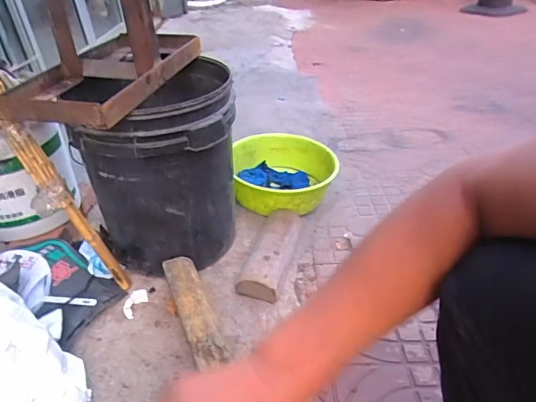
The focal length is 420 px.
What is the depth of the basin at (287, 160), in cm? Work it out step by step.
Edges: (233, 169), (339, 169)
True size ≈ 31.1 cm
Size in the image = 339 - 233 = 106 px
Distance from the camera = focal length × true size / size in the image = 420 × 31.1 / 106 = 123.2 cm
